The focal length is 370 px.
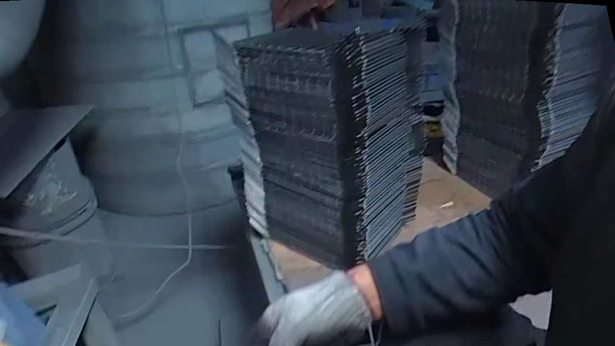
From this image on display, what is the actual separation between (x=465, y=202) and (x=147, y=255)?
1.06 meters

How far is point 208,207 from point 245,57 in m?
1.17

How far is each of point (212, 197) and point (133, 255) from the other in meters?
0.43

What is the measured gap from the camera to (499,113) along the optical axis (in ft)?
2.77

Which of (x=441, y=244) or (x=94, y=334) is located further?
(x=94, y=334)

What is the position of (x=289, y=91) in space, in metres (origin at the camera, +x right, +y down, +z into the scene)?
(-0.029, -0.129, 0.586)

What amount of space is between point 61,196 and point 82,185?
3.98 inches

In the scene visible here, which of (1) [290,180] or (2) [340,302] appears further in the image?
(1) [290,180]

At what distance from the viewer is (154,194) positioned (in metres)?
1.53

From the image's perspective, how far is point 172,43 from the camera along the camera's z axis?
1177 mm

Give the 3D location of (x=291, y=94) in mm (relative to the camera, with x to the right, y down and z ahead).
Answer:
(-25, -124, 586)

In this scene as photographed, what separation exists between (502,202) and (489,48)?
0.54m

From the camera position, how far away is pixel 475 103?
2.956 ft

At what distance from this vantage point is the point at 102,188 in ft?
5.12

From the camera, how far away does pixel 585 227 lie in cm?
29.8

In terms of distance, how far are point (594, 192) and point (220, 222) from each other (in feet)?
5.01

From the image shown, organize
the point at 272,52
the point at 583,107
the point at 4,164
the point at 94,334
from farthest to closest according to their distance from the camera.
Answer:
1. the point at 4,164
2. the point at 94,334
3. the point at 583,107
4. the point at 272,52

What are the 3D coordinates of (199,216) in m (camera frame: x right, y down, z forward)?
(-0.482, 0.194, 1.645)

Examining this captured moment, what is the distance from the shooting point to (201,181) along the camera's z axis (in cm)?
157.6

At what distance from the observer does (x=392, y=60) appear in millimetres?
606

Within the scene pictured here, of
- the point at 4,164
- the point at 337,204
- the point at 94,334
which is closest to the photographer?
the point at 337,204

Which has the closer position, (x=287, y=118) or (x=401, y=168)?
(x=287, y=118)

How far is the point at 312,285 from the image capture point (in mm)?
419
